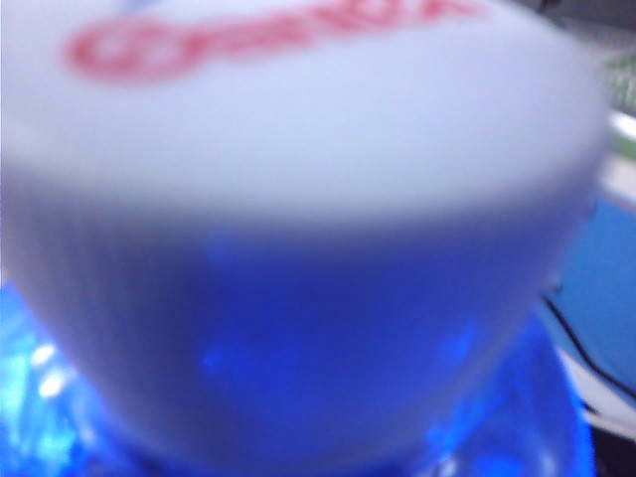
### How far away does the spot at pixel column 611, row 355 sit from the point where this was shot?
9.7 in

